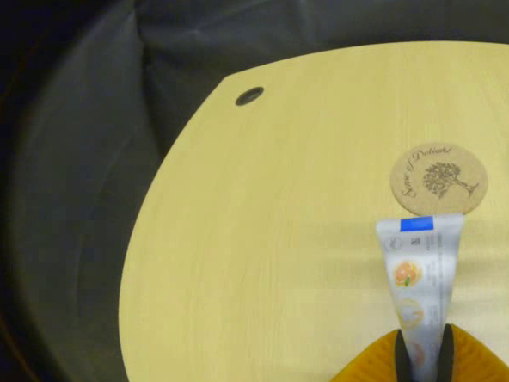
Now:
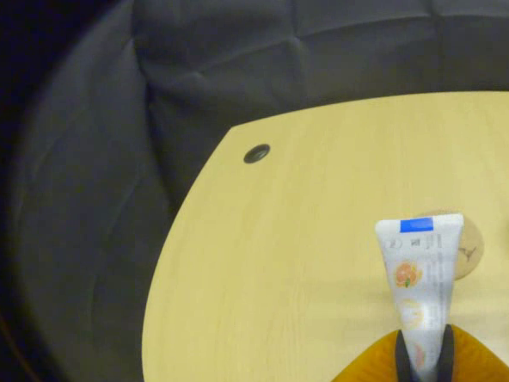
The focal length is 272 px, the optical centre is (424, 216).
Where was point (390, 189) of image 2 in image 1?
[384, 122]
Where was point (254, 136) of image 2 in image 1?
[249, 80]
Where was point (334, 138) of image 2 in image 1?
[331, 79]
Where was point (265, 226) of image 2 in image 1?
[251, 160]
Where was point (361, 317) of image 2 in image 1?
[339, 248]
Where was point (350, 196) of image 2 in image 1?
[341, 129]
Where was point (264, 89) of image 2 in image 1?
[266, 39]
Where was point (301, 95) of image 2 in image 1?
[302, 44]
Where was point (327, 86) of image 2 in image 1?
[329, 35]
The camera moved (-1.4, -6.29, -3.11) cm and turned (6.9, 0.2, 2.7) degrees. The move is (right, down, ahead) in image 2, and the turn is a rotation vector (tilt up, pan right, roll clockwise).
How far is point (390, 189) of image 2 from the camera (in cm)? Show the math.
Match in image 1: (384, 122)
Lens distortion: too large to triangulate
Depth by eye ≈ 44.6 cm
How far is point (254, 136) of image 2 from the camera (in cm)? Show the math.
Match in image 1: (249, 80)
Lens distortion: too large to triangulate
Depth by eye ≈ 59.3 cm
